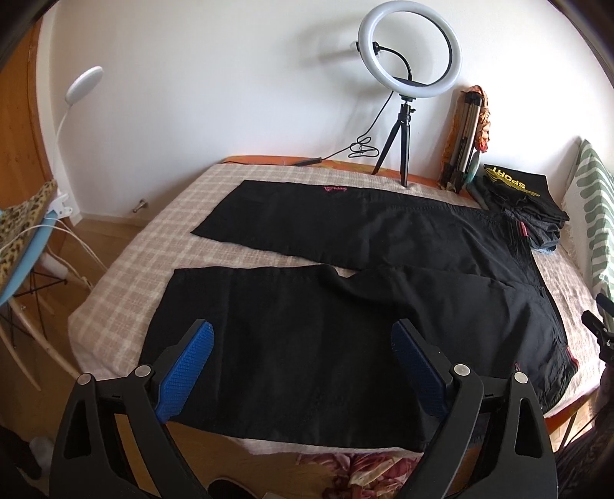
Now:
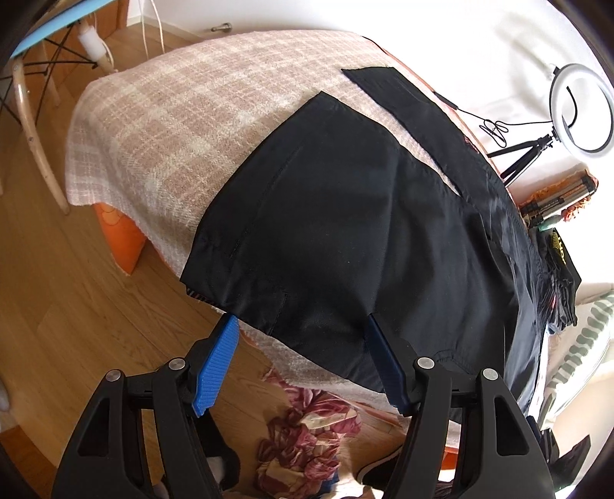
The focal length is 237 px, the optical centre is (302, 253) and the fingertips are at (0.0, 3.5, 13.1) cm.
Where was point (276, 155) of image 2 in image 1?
[157, 332]
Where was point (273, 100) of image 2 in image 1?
[151, 296]
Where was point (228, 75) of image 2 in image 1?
[127, 290]
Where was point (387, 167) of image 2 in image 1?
[221, 299]
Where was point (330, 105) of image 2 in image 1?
[178, 279]
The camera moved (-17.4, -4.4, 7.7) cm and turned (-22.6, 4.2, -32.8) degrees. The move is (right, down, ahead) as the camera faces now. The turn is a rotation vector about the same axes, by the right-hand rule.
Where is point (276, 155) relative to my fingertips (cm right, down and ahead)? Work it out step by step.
In image 1: (157, 332)
Lens distortion: too large to triangulate
Depth by eye ≈ 13.8 cm
Right of the camera ≈ -1.7 cm
Down from the camera ≈ -6.1 cm
Offset = (right, down, depth) - fingertips = (-1.7, -6.1, 13.8) - (0.0, 3.5, 13.1) = (-1.7, -9.6, 0.7) cm
Is that point where the fingertips would close? no
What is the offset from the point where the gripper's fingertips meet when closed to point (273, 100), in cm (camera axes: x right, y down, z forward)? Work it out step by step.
In image 1: (151, 296)
Lens distortion: too large to triangulate
Depth by eye ≈ 15.8 cm
Right of the camera ≈ -2.3 cm
Down from the camera ≈ -12.2 cm
Offset = (right, down, depth) - fingertips = (-2.3, -12.2, 15.8) - (0.0, 3.5, 13.1) = (-2.3, -15.7, 2.7) cm
Is that point where the fingertips would close? no
